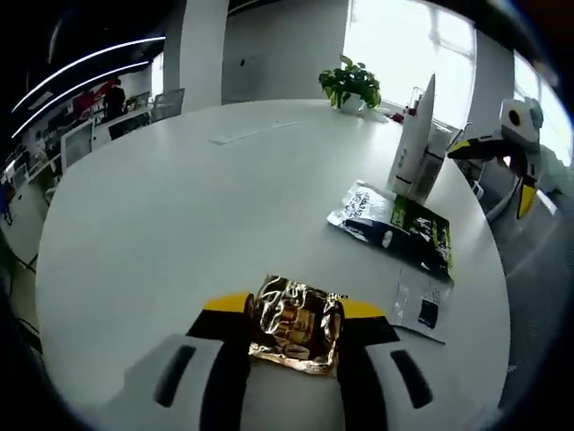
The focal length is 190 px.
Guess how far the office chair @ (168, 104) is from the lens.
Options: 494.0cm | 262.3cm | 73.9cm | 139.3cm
139.3cm
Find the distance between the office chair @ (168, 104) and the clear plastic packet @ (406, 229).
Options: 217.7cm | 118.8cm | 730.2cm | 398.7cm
217.7cm
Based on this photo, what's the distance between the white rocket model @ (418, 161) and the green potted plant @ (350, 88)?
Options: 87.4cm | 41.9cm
87.4cm
